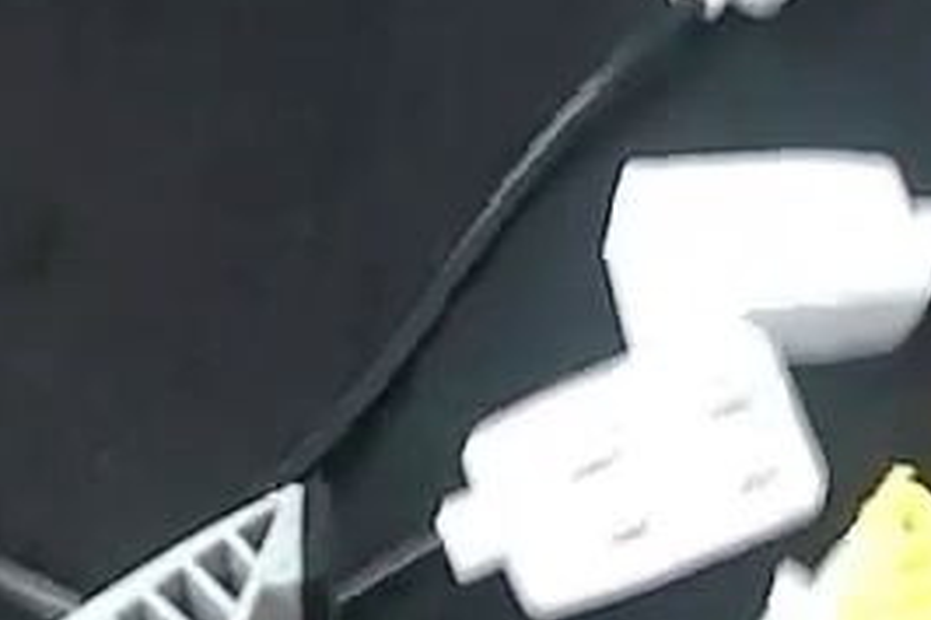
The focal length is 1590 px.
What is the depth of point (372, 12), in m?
0.305
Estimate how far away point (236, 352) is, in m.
0.269
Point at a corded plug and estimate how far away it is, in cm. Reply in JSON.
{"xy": [666, 460], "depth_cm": 23.2}
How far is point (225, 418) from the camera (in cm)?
26.3
